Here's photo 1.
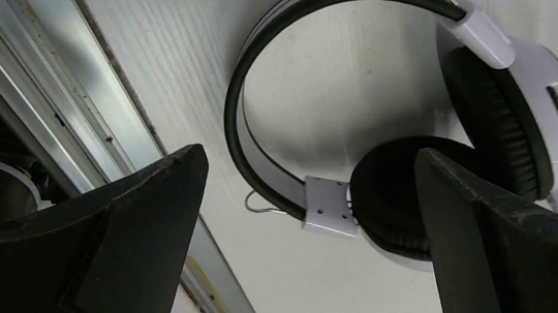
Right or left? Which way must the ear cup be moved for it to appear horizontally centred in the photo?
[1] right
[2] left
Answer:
[2]
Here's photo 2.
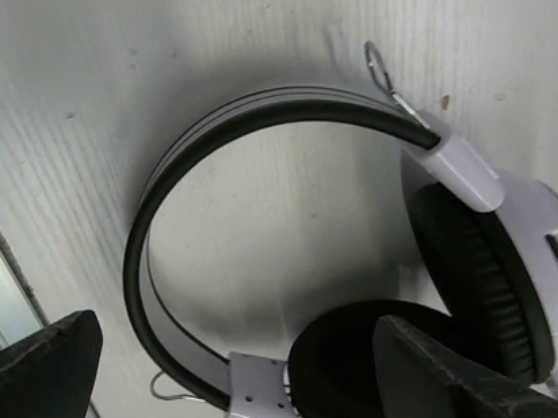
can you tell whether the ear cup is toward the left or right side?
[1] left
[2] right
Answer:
[2]
